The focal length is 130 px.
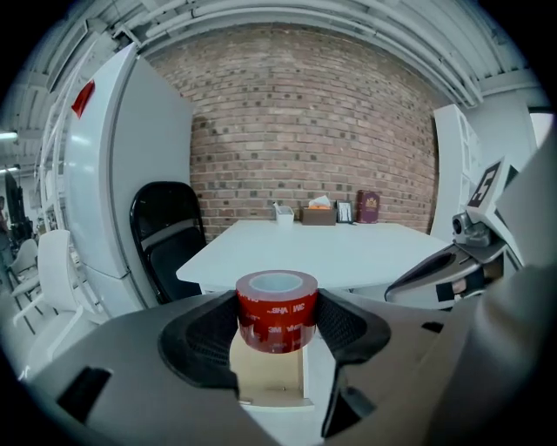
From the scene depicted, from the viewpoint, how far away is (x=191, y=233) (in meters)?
0.657

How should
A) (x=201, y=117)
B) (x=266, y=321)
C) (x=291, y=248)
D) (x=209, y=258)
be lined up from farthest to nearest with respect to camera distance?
(x=201, y=117)
(x=291, y=248)
(x=209, y=258)
(x=266, y=321)

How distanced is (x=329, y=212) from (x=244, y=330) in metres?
0.735

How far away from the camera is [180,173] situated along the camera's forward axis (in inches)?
23.49

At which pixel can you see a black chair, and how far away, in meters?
(166, 235), 0.478 meters

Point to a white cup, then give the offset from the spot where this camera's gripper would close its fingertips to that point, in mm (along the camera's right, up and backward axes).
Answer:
[284,214], offset (19, 102, -609)

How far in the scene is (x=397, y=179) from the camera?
806mm

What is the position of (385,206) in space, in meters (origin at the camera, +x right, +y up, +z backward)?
(0.832, 0.130, -0.859)

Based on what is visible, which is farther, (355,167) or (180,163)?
(355,167)

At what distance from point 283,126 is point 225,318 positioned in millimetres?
924

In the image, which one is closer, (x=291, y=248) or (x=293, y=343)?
(x=293, y=343)

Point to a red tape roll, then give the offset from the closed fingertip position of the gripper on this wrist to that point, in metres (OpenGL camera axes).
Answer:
(276, 309), offset (-0.010, 0.004, 0.042)

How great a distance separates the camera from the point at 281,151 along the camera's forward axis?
2.464 ft

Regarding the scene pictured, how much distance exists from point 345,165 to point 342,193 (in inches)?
7.47

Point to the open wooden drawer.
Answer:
(271, 374)

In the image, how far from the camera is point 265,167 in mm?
774

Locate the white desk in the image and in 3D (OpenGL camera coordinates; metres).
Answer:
(322, 248), at (0.156, -0.091, -0.458)

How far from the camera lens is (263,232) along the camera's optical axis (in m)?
0.619

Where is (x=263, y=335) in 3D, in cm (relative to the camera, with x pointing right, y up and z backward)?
(-1.0, -7.1, -6.8)

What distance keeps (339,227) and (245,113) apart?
0.911 metres

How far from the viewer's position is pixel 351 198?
0.837 m

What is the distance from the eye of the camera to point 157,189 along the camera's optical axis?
409 mm
